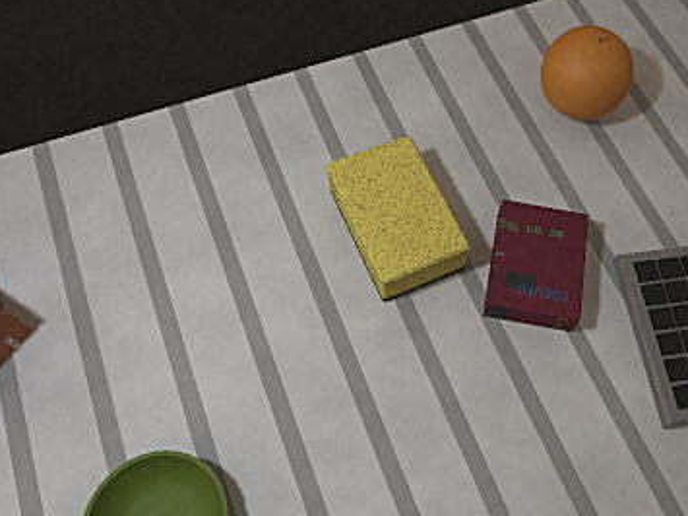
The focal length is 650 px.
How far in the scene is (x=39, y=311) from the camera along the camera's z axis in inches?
19.35

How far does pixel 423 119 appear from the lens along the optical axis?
0.543 meters

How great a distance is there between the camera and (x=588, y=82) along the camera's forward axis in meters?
0.479

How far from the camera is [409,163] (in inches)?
18.86

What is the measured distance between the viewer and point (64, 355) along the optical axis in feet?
1.561

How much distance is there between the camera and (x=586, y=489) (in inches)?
16.03

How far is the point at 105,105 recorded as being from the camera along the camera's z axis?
98.1cm
